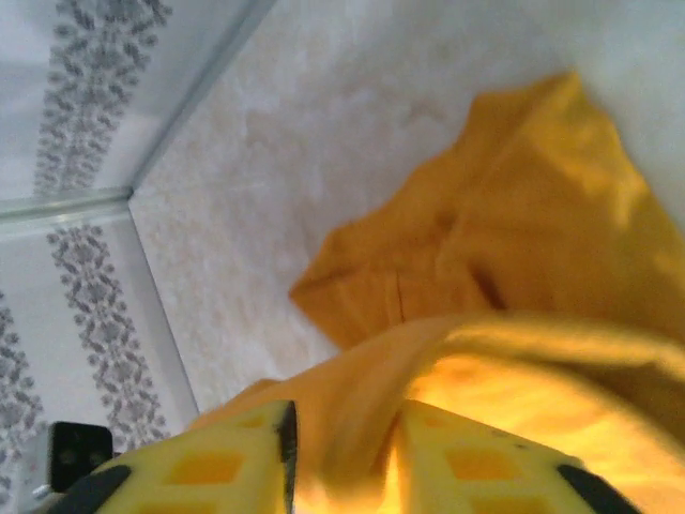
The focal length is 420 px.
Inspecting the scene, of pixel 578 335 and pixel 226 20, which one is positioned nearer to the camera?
pixel 578 335

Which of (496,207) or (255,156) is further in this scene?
(255,156)

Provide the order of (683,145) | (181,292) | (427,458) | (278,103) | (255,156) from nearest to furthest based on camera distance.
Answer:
(427,458) → (683,145) → (278,103) → (255,156) → (181,292)

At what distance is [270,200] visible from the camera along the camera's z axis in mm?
333

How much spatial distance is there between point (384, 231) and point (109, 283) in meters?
0.524

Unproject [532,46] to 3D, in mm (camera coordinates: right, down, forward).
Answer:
(76, -87, 168)

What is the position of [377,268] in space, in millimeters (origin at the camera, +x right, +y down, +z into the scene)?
(21, 4, 255)

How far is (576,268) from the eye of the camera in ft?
0.524

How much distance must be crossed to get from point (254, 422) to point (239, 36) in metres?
0.311

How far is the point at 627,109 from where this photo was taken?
0.150m

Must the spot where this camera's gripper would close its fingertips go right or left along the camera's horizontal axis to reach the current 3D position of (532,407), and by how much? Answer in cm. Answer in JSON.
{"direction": "right", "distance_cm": 7.4}

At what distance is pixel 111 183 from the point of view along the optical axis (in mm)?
582

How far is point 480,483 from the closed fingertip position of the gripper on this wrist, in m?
0.039

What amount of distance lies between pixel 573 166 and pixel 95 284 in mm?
634

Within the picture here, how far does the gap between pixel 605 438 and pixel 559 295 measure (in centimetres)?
5.7

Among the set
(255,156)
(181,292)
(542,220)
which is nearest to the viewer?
(542,220)

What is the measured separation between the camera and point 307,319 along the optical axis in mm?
336

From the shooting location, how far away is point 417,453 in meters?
0.068

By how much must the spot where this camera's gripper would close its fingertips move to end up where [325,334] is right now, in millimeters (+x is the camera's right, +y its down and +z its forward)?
(-12, 16, 203)

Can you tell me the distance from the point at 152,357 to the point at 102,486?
0.636 metres

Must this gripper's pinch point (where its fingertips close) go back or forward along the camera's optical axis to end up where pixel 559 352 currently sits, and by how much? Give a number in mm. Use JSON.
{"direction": "forward", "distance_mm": 50}

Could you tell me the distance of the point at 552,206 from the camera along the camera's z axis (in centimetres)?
16.5

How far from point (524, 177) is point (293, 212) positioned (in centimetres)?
18.0

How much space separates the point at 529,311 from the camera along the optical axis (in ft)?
0.573

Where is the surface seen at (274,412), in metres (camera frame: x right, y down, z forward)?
(-0.013, 0.030, 0.082)

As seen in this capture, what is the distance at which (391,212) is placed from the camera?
0.241m

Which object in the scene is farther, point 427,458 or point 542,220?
point 542,220
